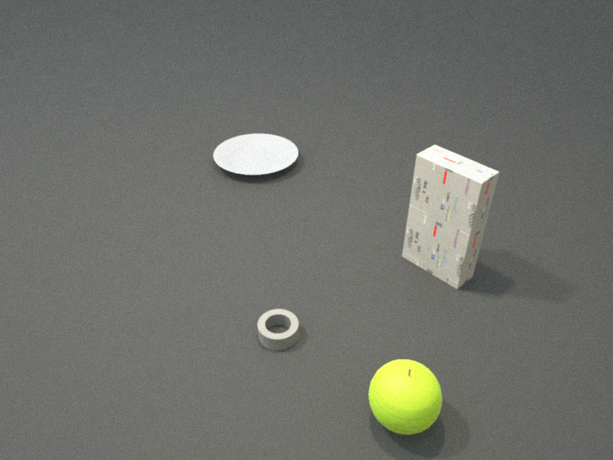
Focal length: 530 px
Give an estimate of the distance between the plate located at (255,154) and the box located at (447,214). I need it in cm. Round it.

Around 45 cm

Which one is more in the foreground, the box located at (447,214) or the plate located at (255,154)?

The box

So how far away from us is the spot at pixel (369,348) in this picture (cm)? Round it.

Around 64 cm

Estimate how far from the lens the spot at pixel (278,137) is. I need it in cm. Round it.

Around 104 cm

